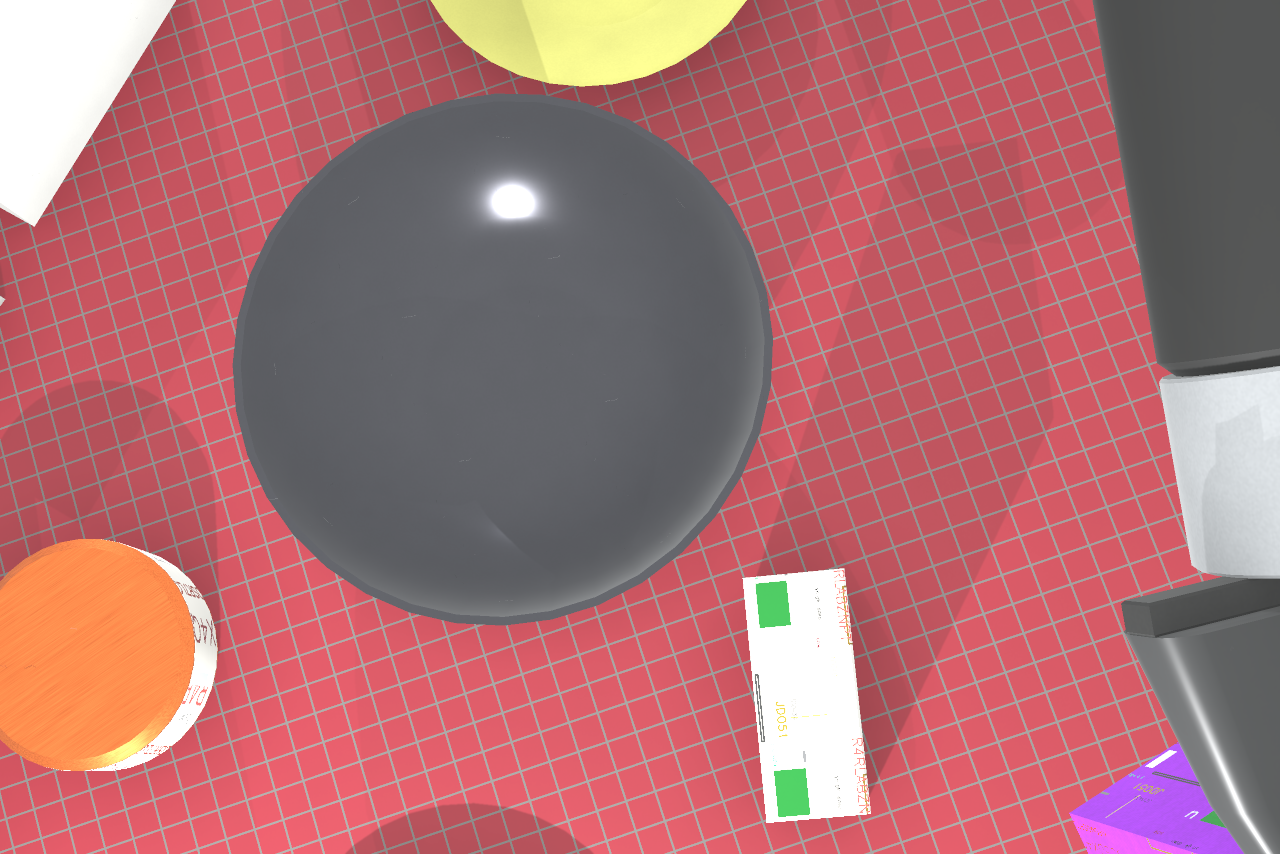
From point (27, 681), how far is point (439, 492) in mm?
165

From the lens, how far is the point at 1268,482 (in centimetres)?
30.2

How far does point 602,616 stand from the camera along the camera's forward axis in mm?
672

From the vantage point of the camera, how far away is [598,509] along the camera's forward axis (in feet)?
2.195

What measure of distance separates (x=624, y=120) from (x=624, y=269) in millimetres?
65

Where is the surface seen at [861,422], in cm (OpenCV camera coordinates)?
(8.4, -0.2, 67.7)

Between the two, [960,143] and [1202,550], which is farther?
[960,143]

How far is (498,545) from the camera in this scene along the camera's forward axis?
666 millimetres

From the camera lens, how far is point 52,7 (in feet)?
2.226

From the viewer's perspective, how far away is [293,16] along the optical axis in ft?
2.392

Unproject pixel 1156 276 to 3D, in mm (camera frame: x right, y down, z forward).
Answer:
(93, -27, 320)

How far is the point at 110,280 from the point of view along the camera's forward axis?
2.344ft

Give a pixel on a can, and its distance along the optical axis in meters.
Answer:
(101,656), 0.650 meters

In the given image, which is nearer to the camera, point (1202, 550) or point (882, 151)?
point (1202, 550)

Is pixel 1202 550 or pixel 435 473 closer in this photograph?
pixel 1202 550

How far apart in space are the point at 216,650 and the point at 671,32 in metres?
0.296

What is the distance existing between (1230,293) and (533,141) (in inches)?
15.71

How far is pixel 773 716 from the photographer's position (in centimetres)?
58.6
